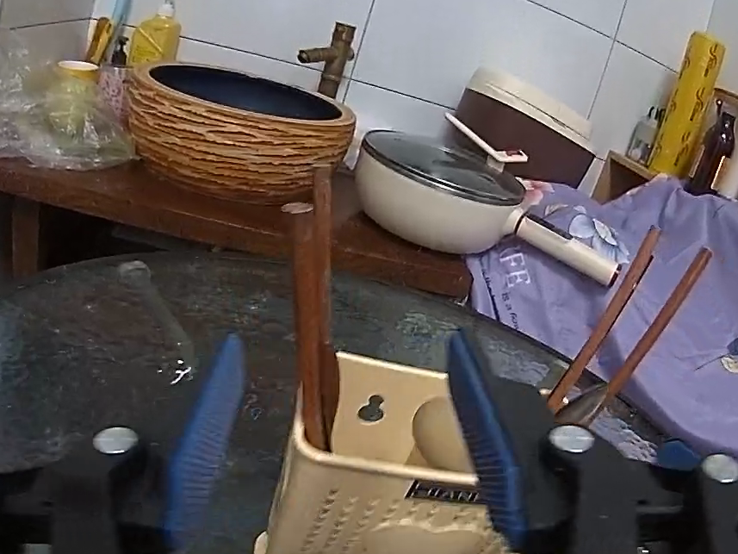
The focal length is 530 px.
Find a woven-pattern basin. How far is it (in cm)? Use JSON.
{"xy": [216, 130], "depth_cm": 70.0}
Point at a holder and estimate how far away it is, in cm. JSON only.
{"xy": [379, 538], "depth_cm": 20.1}
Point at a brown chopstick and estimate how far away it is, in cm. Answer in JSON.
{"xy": [637, 270], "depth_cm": 24.2}
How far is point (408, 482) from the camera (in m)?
0.186
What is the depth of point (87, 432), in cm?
32.1
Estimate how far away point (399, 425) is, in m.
0.257
